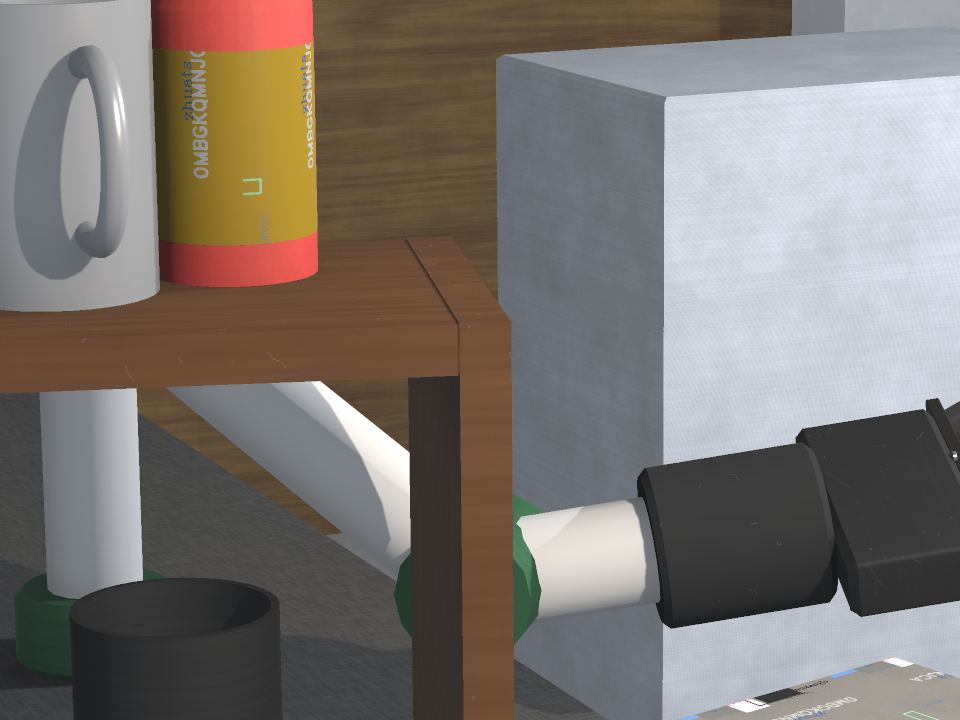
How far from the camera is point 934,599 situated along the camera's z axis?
1.255 metres

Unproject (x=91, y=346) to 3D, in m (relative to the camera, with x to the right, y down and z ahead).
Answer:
(-0.128, -0.004, 1.048)

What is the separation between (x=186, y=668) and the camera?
3.585ft

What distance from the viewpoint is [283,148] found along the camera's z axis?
44.34 inches

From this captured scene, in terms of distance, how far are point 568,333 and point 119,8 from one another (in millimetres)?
1336

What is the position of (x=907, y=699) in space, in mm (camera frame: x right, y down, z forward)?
(119, 94, 881)

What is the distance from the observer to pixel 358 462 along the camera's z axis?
4.249 feet

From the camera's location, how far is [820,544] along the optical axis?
1265 millimetres

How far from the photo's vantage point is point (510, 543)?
1081 mm

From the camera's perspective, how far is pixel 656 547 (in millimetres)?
1265

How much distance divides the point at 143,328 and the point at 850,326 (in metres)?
1.315

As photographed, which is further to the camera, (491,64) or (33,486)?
(491,64)

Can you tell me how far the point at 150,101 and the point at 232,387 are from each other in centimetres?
23.4

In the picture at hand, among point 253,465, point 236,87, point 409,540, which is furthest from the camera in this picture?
point 253,465

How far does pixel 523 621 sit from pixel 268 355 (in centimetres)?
24.5

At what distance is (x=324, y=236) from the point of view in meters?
4.378

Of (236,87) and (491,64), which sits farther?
(491,64)

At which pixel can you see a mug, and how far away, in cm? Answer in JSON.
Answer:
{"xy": [77, 155], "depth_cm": 108.1}
